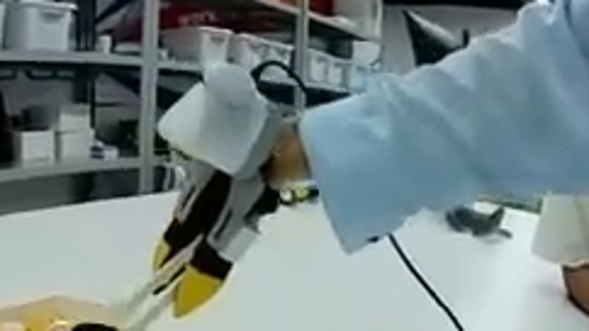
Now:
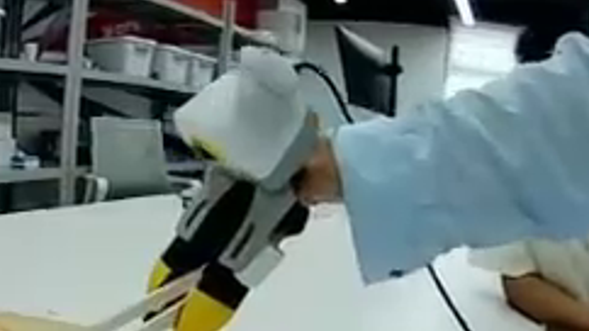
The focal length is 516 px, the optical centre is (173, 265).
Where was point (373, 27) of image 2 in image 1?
[445, 11]
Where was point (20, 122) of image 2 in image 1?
[99, 113]
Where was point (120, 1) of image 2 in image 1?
out of view
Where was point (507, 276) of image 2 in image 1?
[566, 268]
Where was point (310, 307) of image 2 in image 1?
[362, 296]
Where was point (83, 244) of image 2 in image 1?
[149, 233]
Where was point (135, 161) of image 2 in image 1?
hidden
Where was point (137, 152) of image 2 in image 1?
hidden
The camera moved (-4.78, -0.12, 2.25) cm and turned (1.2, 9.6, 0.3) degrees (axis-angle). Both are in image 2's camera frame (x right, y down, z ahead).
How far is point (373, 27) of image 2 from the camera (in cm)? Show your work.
In image 1: (445, 11)
Lens distortion: too large to triangulate
Estimated depth: about 511.4 cm
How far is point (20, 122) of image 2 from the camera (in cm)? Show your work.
In image 1: (99, 113)
Lens distortion: too large to triangulate
Estimated depth: about 302.1 cm
